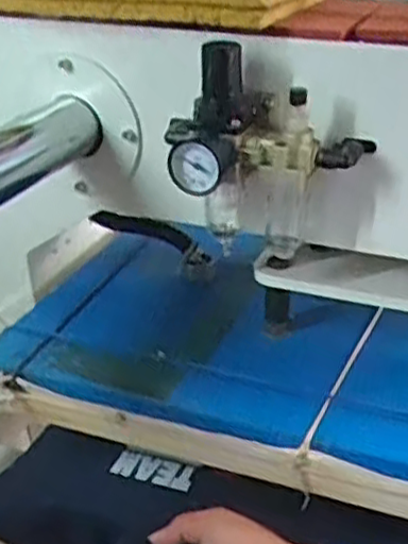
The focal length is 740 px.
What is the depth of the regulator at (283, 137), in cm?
53.0
